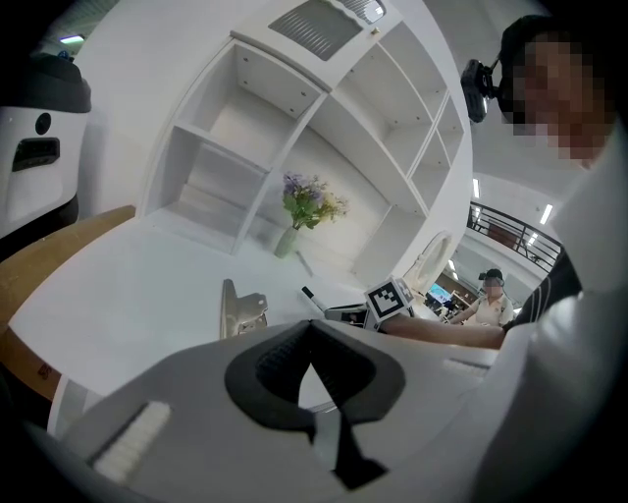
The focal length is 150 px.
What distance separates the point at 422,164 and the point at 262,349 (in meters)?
1.09

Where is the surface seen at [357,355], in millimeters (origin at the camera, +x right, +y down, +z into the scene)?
(24, 54, 63)

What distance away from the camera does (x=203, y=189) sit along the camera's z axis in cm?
46.5

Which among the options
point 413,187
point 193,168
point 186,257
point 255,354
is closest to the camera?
point 255,354

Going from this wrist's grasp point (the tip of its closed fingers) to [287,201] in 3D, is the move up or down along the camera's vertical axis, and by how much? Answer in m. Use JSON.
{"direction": "up", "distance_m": 0.209}

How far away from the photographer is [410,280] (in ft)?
4.39

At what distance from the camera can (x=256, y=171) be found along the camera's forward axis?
51.3cm

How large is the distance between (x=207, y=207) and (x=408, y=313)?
706 millimetres

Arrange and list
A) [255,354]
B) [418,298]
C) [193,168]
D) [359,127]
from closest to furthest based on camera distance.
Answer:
[255,354] < [359,127] < [193,168] < [418,298]

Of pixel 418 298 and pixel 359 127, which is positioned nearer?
pixel 359 127

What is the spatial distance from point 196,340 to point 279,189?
1.848 ft

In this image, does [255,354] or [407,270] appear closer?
[255,354]

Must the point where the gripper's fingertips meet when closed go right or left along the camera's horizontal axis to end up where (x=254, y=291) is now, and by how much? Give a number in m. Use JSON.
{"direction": "left", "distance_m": 0.134}

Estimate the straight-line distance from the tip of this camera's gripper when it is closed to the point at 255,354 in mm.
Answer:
60

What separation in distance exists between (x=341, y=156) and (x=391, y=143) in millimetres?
259

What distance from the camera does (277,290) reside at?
370mm

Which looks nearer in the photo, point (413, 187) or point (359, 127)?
point (359, 127)

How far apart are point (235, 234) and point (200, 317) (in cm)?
35.6

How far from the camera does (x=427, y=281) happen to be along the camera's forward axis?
158.8cm

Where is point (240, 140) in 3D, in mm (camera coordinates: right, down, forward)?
(-252, -394, 440)

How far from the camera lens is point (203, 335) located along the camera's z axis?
16.5 centimetres

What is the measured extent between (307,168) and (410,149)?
44.3 cm

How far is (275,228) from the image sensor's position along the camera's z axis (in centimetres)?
63.8

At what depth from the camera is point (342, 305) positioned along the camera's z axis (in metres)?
0.49

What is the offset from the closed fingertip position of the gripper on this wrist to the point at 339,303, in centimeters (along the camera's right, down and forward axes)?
(9.1, 13.4, 38.0)

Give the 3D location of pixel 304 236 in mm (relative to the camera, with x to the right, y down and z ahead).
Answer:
(-27, -63, 716)

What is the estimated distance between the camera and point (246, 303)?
0.766ft
